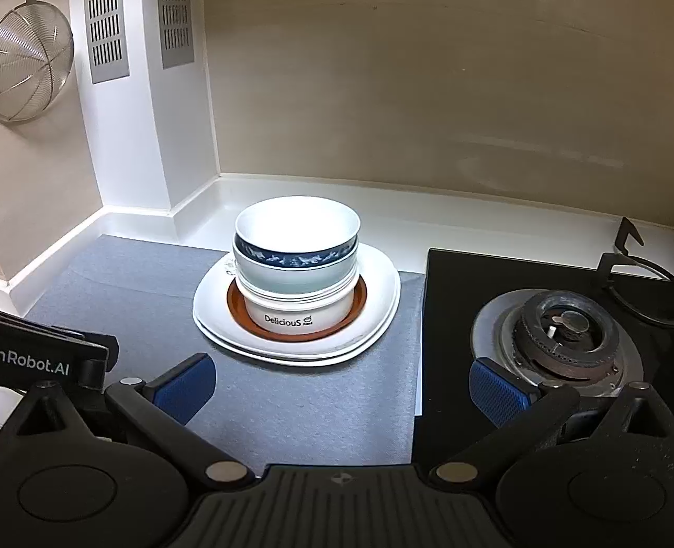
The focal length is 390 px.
Q1. How much is the distance from point [480, 304] to point [90, 171]?
a. 38.0 cm
b. 58.7 cm
A1. b

Q2. Depth of point [394, 119] from the viewer?
a. 53.1 cm
b. 114.8 cm
A2. a

Q3. Tell me which of point [90, 171] and point [480, 304] is more distant from the lens.
a. point [480, 304]
b. point [90, 171]
A3. b

Q4. In this picture, how far from the camera is point [626, 84]?
a. 40.3 cm
b. 25.5 cm
c. 63.7 cm
d. 100.7 cm
A4. a

